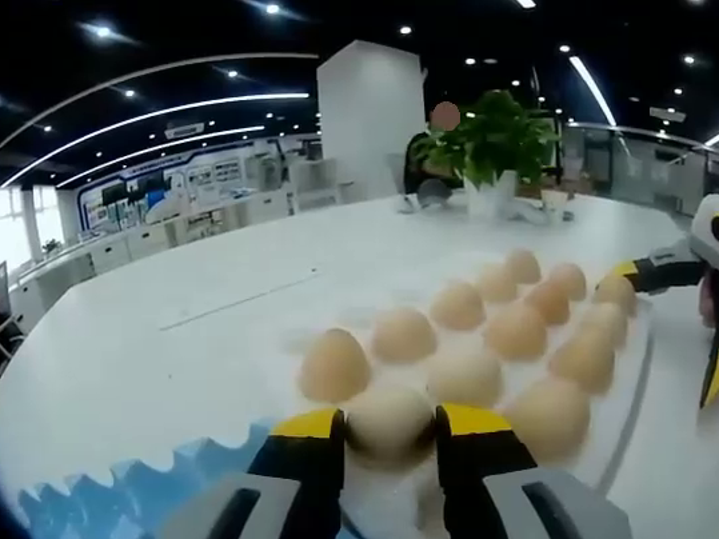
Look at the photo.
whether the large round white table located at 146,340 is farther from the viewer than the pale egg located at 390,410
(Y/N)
Y.
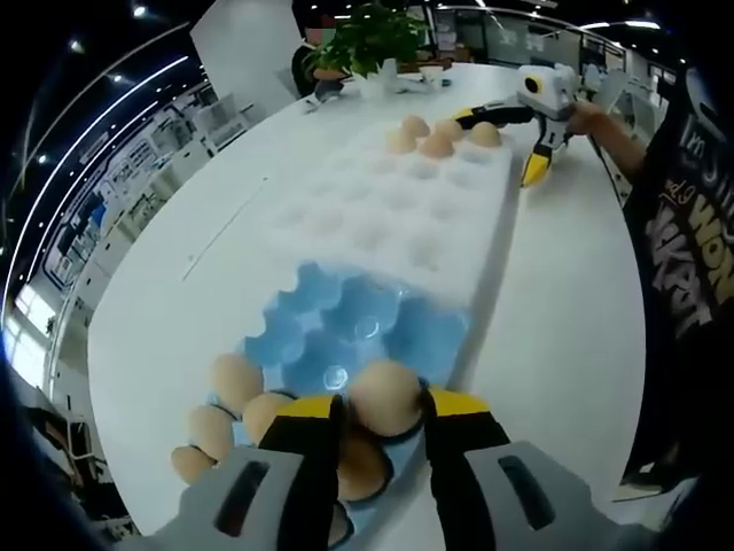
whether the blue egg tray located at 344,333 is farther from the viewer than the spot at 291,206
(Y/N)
N.
